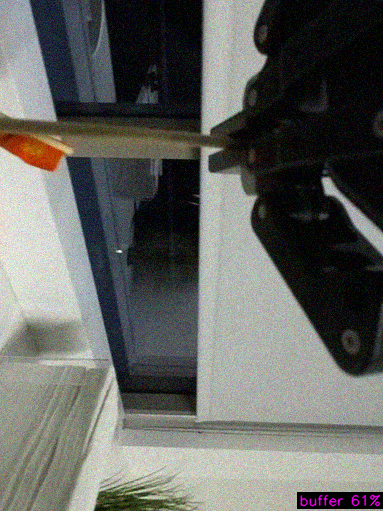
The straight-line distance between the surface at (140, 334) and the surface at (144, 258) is one foot.
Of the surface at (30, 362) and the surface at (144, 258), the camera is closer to the surface at (30, 362).
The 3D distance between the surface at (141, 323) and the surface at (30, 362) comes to three feet.
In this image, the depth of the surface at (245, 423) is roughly four feet.
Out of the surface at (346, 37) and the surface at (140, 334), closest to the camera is the surface at (346, 37).
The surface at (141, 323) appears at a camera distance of five feet.
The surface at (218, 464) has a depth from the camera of four feet.
